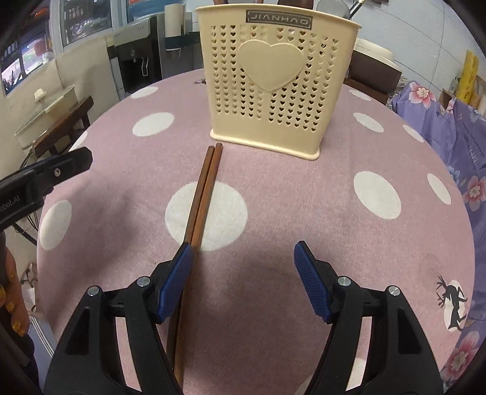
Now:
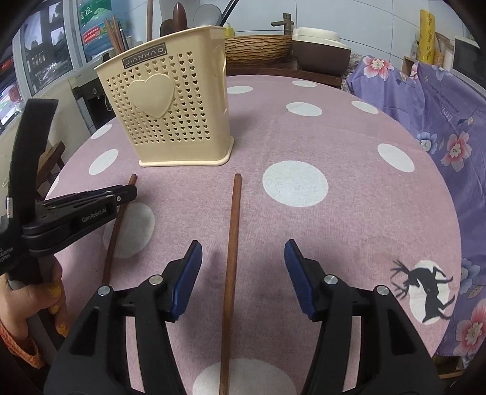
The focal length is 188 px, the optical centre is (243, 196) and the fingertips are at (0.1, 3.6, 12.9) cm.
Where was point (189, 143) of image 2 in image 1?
[289, 128]
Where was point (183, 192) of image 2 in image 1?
[278, 181]
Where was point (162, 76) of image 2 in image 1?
[294, 49]
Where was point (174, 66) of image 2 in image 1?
[313, 45]
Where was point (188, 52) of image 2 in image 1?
[335, 39]
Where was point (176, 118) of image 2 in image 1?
[287, 98]
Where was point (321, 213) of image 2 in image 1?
[398, 227]
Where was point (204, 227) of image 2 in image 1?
[309, 225]
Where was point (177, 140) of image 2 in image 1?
[277, 122]
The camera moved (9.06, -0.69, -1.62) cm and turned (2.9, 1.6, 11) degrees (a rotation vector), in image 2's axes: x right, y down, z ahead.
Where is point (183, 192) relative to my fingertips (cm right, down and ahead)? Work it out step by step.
In image 1: (278, 181)
Lens distortion: small
Corrected for the turn = (278, 181) rotated by (-2.9, -1.6, -11) degrees = (270, 185)
Parallax in x = 270 - 183 = 87 px
Pixels from centre = 270 - 243 = 27 px
Depth = (focal length × move right - pixels from centre × move ahead) / parallax = (188 × 9.06 - 27 × (-1.62)) / 87 = (1703.28 - (-43.74)) / 87 = 1747.02 / 87 = 20.1 cm
Right of the camera ≈ -6.6 cm
Down from the camera ≈ -0.5 cm
From the fingertips = (right, down, depth) - fingertips = (-6.6, -0.5, 20.1) - (0.1, 3.6, 12.9) = (-6.7, -4.1, 7.2) cm
If I closed now, would that point be between the fingertips? no
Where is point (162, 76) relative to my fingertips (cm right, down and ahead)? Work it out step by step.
In image 1: (294, 49)
Lens distortion: too large to triangulate
Depth ≈ 13.5 cm
Right of the camera ≈ -7.5 cm
Down from the camera ≈ -11.1 cm
From the fingertips = (right, down, depth) - fingertips = (-7.5, -11.1, 13.5) - (0.1, 3.6, 12.9) = (-7.6, -14.7, 0.6) cm
If I closed now, would that point be between the fingertips? no
